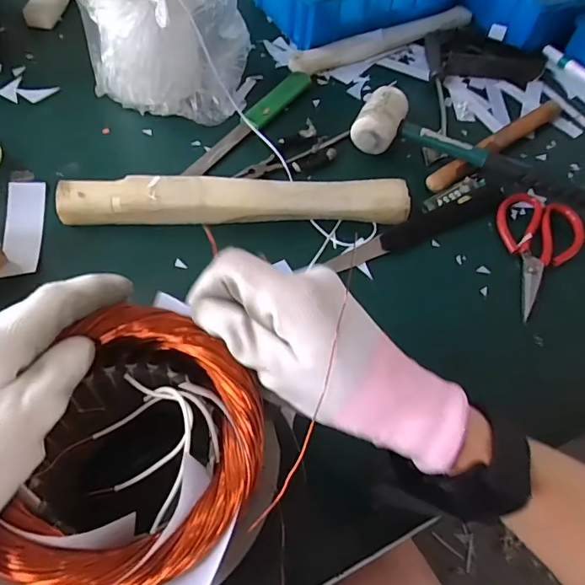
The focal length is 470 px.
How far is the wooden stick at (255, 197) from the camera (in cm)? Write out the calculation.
Edges: (54, 199), (411, 199)
Real span across the line of sight ≈ 35.0 cm
Apparent span = 411 − 54 = 357 px
Distance from the camera = focal length × real span ÷ apparent span = 470 × 35.0 ÷ 357 = 46.1 cm
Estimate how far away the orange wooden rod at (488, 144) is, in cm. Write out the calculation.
Edges: (426, 188), (558, 104)
Real span across the line of sight ≈ 18.3 cm
Apparent span = √((558 − 426)² + (188 − 104)²) = 156 px
Distance from the camera = focal length × real span ÷ apparent span = 470 × 18.3 ÷ 156 = 55.1 cm
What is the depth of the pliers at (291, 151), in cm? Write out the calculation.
Edges: (233, 177), (347, 133)
Real span across the line of sight ≈ 13.5 cm
Apparent span = √((347 − 233)² + (177 − 133)²) = 122 px
Distance from the camera = focal length × real span ÷ apparent span = 470 × 13.5 ÷ 122 = 52.0 cm
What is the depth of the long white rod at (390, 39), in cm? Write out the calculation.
Edges: (289, 67), (471, 16)
Real span across the line of sight ≈ 26.3 cm
Apparent span = √((471 − 289)² + (67 − 16)²) = 189 px
Distance from the camera = focal length × real span ÷ apparent span = 470 × 26.3 ÷ 189 = 65.4 cm
